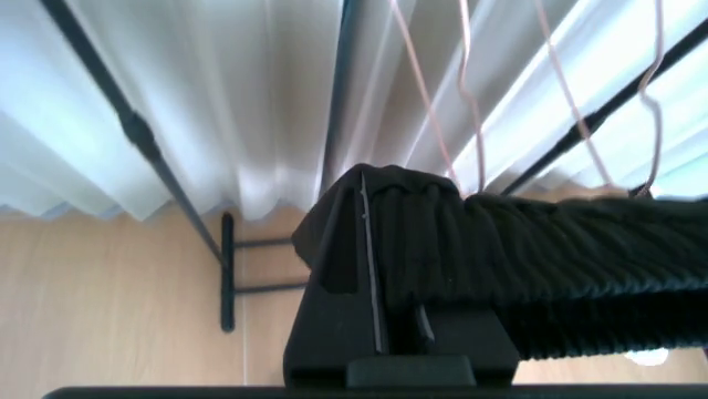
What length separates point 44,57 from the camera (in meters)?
0.625

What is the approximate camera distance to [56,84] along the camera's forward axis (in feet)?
2.221

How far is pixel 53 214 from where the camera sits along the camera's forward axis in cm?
121.2

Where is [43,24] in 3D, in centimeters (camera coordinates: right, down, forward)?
(-49.1, -27.8, 58.0)

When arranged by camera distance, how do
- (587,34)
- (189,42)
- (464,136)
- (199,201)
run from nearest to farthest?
(189,42), (587,34), (464,136), (199,201)

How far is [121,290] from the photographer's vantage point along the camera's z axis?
115.5cm

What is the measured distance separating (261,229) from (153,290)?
0.394 meters

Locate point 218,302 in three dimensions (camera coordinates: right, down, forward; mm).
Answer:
(-426, 337, 1177)

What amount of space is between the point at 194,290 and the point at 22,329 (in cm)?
48.4

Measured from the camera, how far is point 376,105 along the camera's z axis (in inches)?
33.31

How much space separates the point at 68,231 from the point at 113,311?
1.125ft

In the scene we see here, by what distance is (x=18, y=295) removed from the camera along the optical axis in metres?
1.113

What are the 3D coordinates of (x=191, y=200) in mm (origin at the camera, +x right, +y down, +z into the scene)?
(-510, 6, 1173)

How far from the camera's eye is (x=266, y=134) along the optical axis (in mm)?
927

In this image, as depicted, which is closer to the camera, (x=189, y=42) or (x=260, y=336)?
(x=189, y=42)

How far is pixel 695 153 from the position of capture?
1281 mm

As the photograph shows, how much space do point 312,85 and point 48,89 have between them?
49.5 centimetres

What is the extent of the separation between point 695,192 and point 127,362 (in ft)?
6.713

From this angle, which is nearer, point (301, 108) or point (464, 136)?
point (301, 108)

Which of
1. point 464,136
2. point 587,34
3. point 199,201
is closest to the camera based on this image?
point 587,34

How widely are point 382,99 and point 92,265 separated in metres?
1.080

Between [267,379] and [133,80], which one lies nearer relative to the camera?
[133,80]

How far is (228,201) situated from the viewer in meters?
1.260
